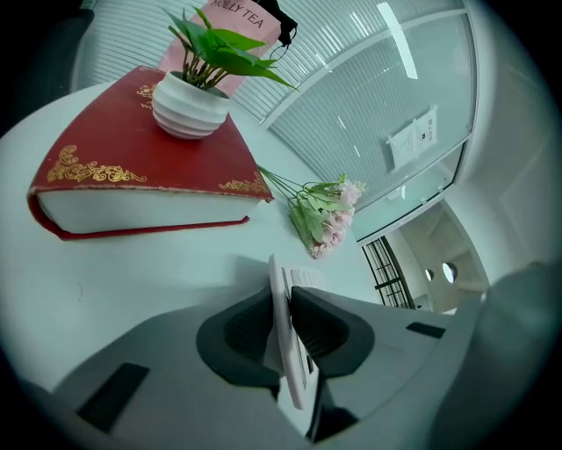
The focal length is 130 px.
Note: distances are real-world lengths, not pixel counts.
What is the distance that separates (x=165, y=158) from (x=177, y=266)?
78 mm

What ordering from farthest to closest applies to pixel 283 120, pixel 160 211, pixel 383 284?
pixel 383 284
pixel 283 120
pixel 160 211

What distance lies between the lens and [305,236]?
0.757 feet

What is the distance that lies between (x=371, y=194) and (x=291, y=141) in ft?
2.937

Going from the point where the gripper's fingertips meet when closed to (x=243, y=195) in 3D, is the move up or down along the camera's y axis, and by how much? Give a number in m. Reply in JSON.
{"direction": "up", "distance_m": 0.077}

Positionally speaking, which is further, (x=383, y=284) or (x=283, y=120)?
(x=383, y=284)

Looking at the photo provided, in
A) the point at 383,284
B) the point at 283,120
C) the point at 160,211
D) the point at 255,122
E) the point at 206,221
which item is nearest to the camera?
the point at 160,211

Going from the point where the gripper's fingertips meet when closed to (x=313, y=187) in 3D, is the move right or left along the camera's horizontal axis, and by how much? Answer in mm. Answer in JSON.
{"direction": "right", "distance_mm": 52}

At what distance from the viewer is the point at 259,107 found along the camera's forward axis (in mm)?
447

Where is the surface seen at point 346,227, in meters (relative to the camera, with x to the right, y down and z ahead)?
(0.113, 0.005, 0.212)

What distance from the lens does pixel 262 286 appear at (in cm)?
13.2

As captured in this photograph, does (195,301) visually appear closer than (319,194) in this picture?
Yes

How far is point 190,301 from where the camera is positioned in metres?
0.079

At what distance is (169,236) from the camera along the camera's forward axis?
90 millimetres

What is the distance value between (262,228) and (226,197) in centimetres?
8.9

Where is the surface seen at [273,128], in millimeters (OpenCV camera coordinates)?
(-31, -450, 543)

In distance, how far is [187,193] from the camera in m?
0.073

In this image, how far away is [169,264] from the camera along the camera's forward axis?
80 mm

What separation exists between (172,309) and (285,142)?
28.73 inches

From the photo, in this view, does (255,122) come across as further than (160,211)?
Yes

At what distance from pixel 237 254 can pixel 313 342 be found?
103mm

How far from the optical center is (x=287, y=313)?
9.3 cm

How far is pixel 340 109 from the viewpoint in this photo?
1.591 ft

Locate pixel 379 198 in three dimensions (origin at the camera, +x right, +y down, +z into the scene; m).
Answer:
(0.930, -0.246, 1.058)

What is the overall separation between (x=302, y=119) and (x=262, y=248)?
64.6cm

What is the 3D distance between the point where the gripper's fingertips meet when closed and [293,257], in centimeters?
8.9

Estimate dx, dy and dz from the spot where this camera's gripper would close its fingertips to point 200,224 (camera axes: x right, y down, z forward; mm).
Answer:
(-82, -53, 3)
